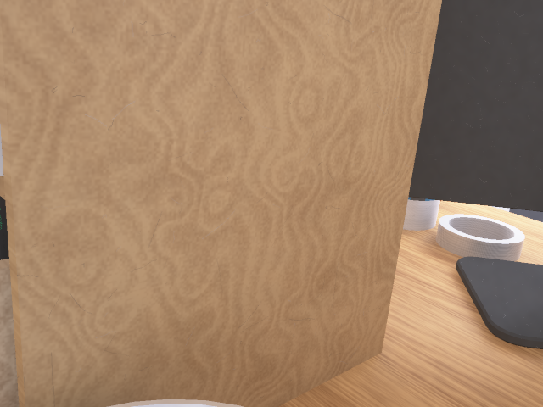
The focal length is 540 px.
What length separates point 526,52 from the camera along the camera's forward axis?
0.446 m

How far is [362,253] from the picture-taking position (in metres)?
0.358

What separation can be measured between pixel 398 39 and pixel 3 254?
0.981 feet

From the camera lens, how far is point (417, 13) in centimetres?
32.4

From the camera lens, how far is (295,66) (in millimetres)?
271

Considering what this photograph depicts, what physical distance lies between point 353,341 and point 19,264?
244mm

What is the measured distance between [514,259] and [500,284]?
103 millimetres

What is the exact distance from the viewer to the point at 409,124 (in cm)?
35.1

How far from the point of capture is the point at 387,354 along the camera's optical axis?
41.3cm

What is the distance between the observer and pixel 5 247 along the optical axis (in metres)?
0.375

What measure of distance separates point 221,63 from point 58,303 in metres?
0.124

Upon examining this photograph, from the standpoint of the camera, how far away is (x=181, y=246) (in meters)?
0.256

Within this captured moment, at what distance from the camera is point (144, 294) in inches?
9.84

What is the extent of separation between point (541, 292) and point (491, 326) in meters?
0.101

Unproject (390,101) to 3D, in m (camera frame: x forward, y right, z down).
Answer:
(0.331, 0.073, -0.063)

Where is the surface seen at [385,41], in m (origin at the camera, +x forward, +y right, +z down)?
(0.312, 0.066, -0.093)

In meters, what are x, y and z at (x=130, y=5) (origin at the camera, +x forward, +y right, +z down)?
(0.207, -0.054, -0.075)
